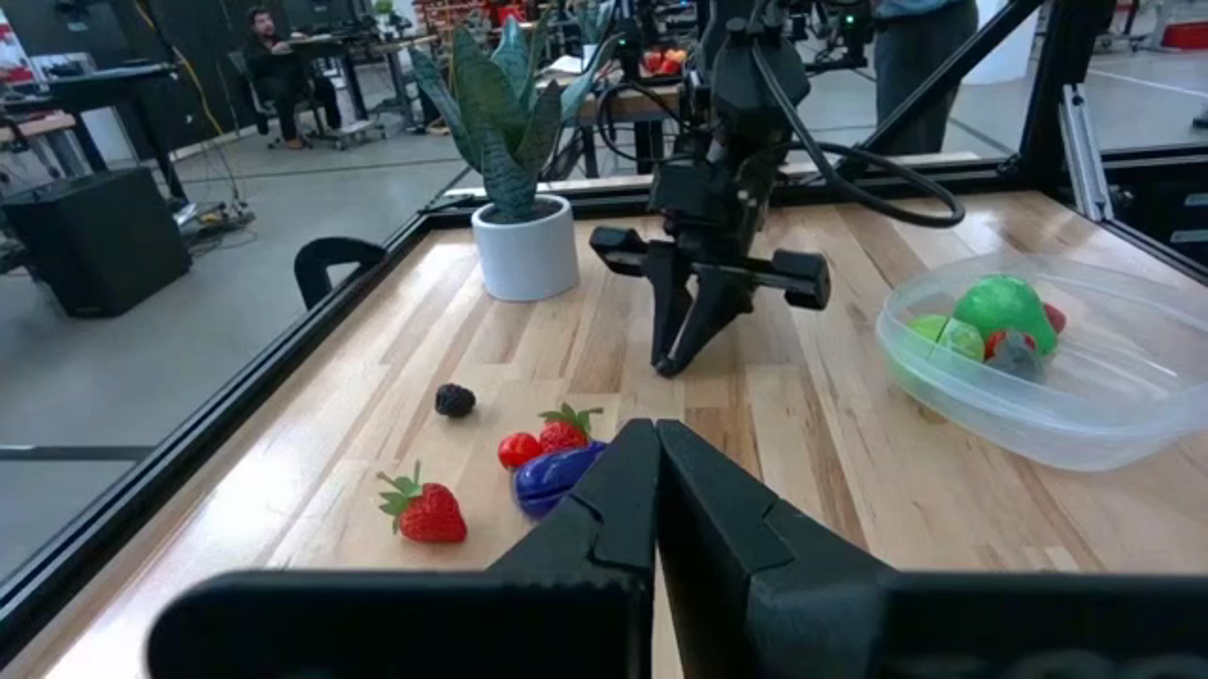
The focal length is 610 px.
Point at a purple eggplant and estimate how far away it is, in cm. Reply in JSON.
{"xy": [548, 478], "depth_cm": 33.2}
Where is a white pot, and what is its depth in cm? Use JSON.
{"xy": [525, 251], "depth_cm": 55.6}
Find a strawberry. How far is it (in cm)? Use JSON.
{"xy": [421, 506], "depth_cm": 31.6}
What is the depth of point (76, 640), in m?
0.286
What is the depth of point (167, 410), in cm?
218.5
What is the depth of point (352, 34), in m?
4.444
